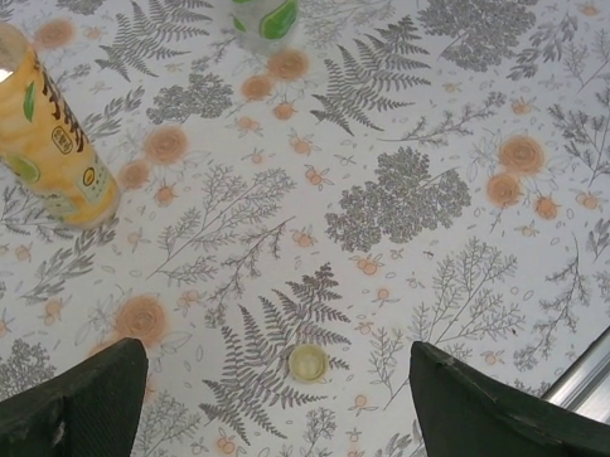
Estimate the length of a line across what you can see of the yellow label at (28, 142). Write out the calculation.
Actual size ~ 5.9 cm
Edges: (6, 164), (68, 105)
Apparent size = sqrt((68 - 6)**2 + (164 - 105)**2) = 86 px
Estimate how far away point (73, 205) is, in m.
0.396
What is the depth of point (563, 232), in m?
0.417
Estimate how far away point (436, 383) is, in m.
0.124
